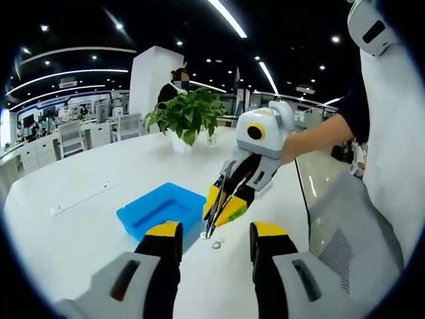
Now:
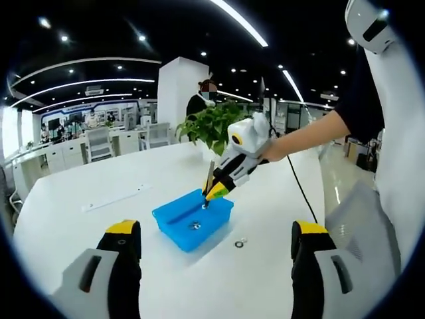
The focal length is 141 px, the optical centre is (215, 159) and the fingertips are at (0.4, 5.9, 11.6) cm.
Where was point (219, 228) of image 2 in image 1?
[192, 227]
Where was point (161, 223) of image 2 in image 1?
[127, 225]
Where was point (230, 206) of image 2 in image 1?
[203, 202]
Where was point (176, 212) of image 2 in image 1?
[144, 211]
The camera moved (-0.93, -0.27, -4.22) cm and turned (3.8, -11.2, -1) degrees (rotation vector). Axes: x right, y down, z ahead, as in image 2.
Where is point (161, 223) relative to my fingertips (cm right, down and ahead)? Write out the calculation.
Match in image 1: (127, 225)
Lens distortion: too large to triangulate
Depth ≈ 25.6 cm
Right of the camera ≈ -11.2 cm
Down from the camera ≈ 13.3 cm
From the fingertips = (right, down, depth) - fingertips = (-11.2, 13.3, 25.6) - (0.4, 5.9, 11.6) = (-11.6, 7.4, 14.0) cm
Between the fingers? no
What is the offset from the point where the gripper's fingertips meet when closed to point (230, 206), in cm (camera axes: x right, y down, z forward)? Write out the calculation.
Match in image 1: (203, 202)
Lens distortion: small
With the camera's turn undone = (203, 202) rotated by (-3.8, 11.2, 1) degrees = (230, 213)
Shift in y = 213 - 206 = 7 px, too small to triangulate
Depth ≈ 32.8 cm
Right of the camera ≈ 3.7 cm
Down from the camera ≈ 11.3 cm
From the fingertips = (right, down, depth) - fingertips = (3.7, 11.3, 32.8) - (0.4, 5.9, 11.6) = (3.3, 5.4, 21.2) cm
Between the fingers? no
